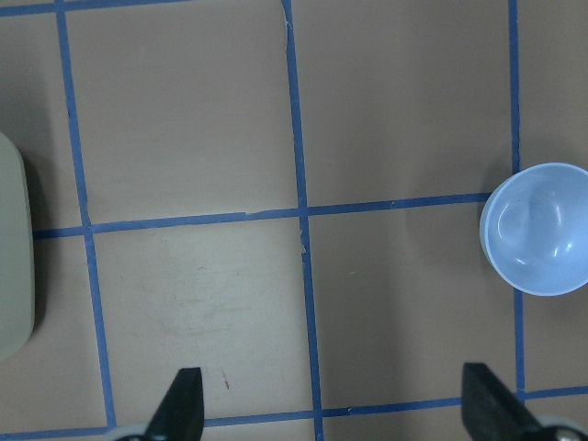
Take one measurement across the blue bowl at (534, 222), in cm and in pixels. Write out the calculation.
Physical size ≈ 12.9 cm
Edges: (533, 166), (533, 293)
Size in pixels = 293 − 166 = 127 px
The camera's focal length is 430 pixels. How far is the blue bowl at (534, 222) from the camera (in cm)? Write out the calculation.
Depth = focal length × physical size / size in pixels = 430 × 12.9 / 127 = 43.7 cm
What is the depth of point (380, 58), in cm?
46.4
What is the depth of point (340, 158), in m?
0.473
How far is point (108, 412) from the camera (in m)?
0.497
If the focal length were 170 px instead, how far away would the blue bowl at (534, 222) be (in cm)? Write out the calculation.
Depth = focal length × physical size / size in pixels = 170 × 12.9 / 127 = 17.3 cm
